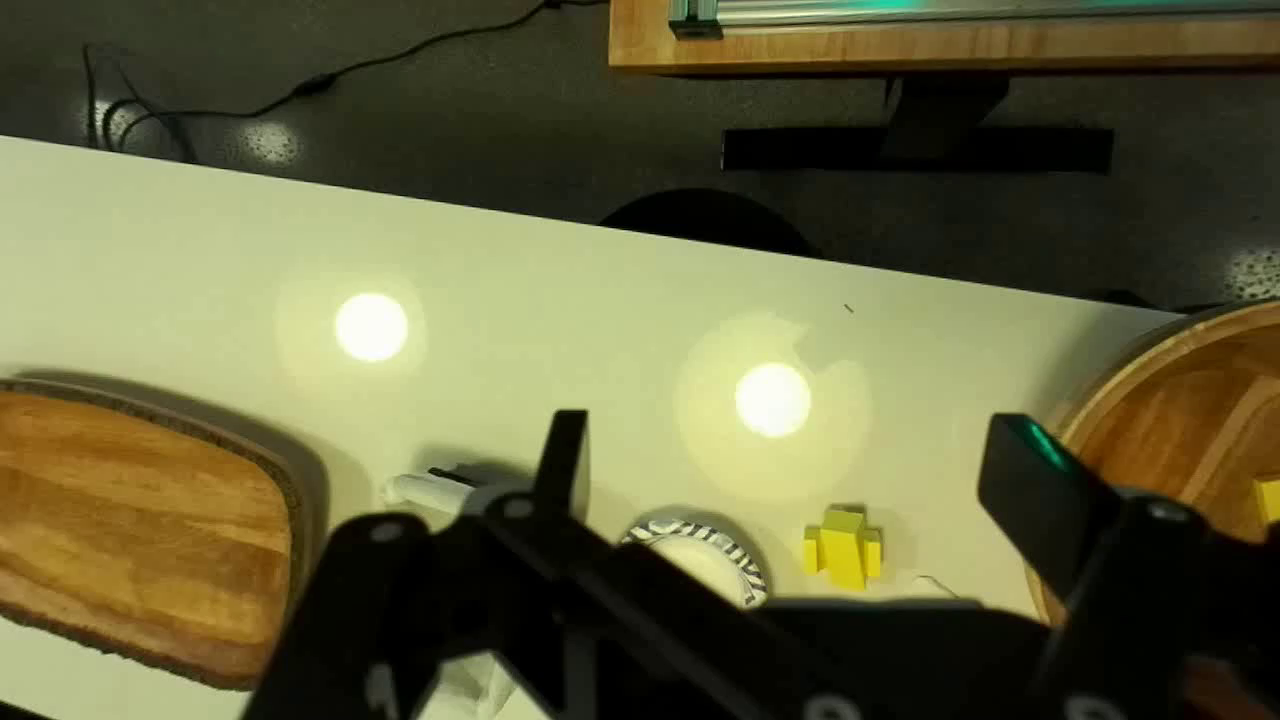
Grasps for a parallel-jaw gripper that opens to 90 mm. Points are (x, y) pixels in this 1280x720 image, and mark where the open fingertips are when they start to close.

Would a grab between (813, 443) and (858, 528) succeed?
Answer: No

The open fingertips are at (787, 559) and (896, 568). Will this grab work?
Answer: Yes

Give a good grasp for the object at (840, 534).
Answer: [[792, 544], [895, 544]]

